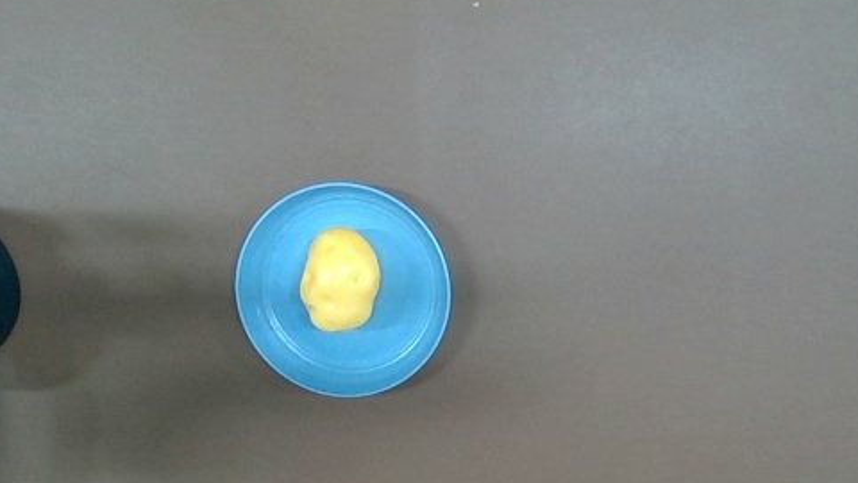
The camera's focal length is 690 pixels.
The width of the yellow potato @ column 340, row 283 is 6.6 centimeters.
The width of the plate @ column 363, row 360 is 19.6 centimeters.
